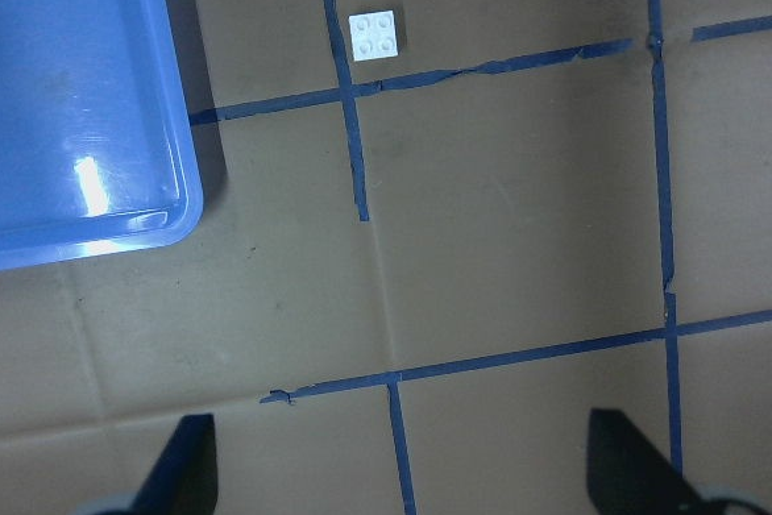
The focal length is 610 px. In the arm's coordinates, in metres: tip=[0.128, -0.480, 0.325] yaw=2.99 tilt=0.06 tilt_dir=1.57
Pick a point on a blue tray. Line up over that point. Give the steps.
Blue tray: at (62, 152)
Where the gripper would land: (366, 216)
Gap right in the picture ≈ -0.234 m
Gap up in the picture ≈ 0.054 m
Picture right, in the arm's axes = (cos(yaw), sin(yaw)) = (cos(2.99), sin(2.99)) = (-0.989, 0.151)
Picture up, in the arm's axes = (-sin(yaw), cos(yaw)) = (-0.151, -0.989)
Move = gap right × picture right + gap up × picture up = -0.234 × (-0.989, 0.151) + 0.054 × (-0.151, -0.989) = (0.223, -0.089) m
New position = tip + move = (0.128, -0.480) + (0.223, -0.089) = (0.351, -0.569) m
Length of the move = √(0.223² + (-0.089)²) = 0.240 m
Lined up already (within 0.02 m)? 0.240 ≥ 0.02, so no
